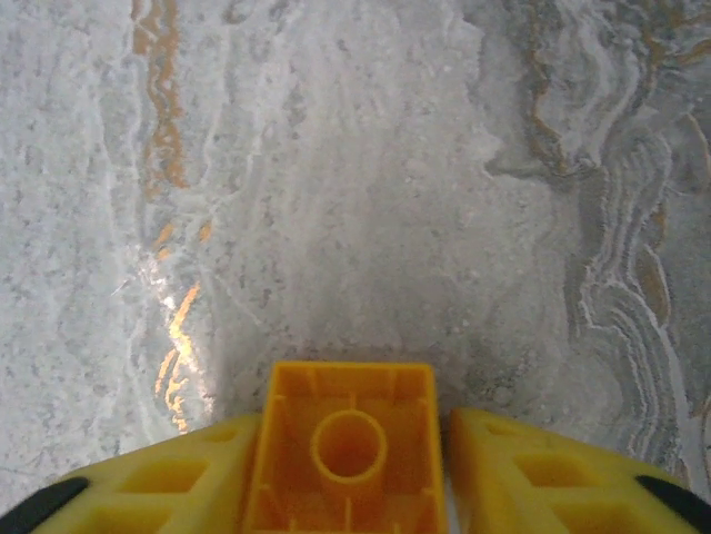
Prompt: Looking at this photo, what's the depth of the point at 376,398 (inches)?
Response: 3.5

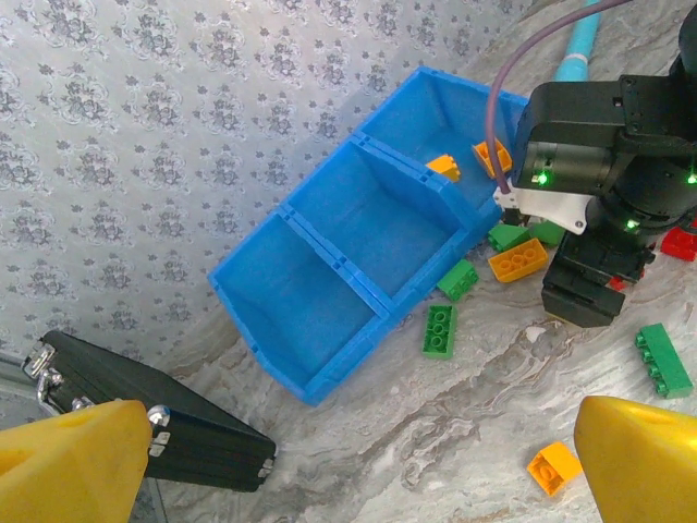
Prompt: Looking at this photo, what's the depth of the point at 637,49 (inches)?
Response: 24.4

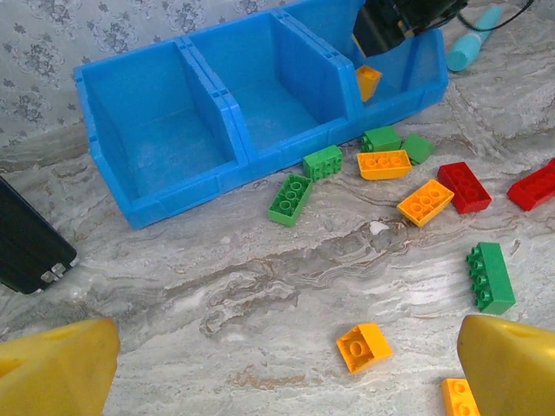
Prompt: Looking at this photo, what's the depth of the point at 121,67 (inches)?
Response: 18.5

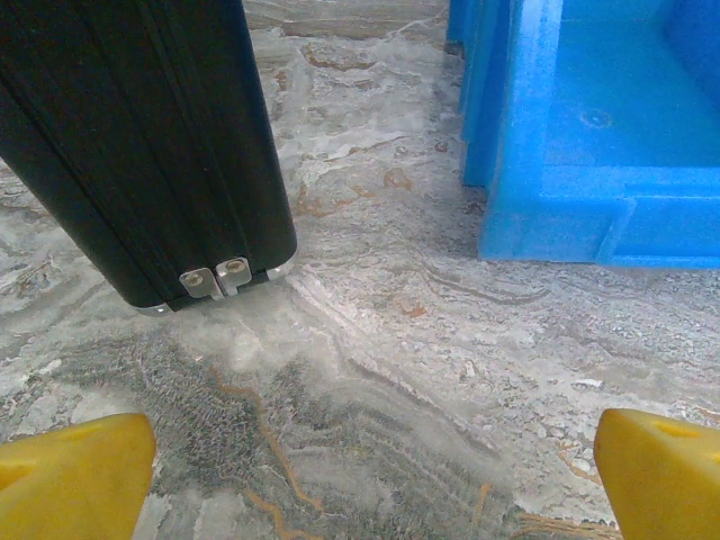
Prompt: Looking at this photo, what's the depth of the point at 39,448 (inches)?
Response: 2.9

